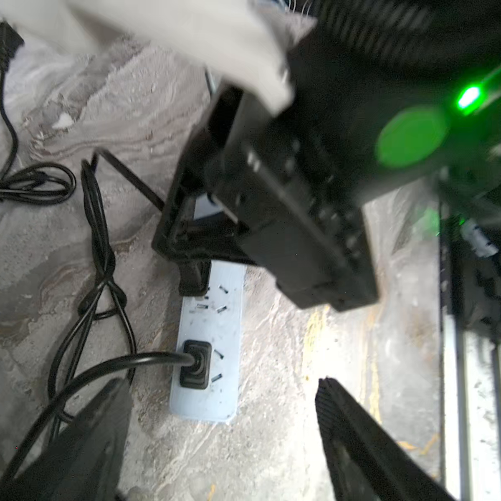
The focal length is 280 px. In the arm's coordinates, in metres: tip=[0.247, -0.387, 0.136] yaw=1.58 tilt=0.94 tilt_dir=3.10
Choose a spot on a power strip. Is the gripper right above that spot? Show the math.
Power strip: pixel (208, 404)
Where the gripper would land: (213, 391)
Offset right in the image ≈ -0.004 m
Offset up in the image ≈ -0.007 m
Image right, in the arm's axes = (cos(yaw), sin(yaw)) = (cos(1.58), sin(1.58)) = (-0.009, 1.000)
Image up, in the arm's axes = (-sin(yaw), cos(yaw)) = (-1.000, -0.009)
Move = offset right * image right + offset up * image up = -0.004 * (-0.009, 1.000) + (-0.007) * (-1.000, -0.009) = (0.007, -0.004) m
New position = tip + move = (0.247, -0.387) + (0.007, -0.004) = (0.254, -0.391) m
Length of the move = sqrt(0.007^2 + (-0.004)^2) = 0.008 m
Lined up (within 0.02 m)? 0.008 < 0.02, so yes
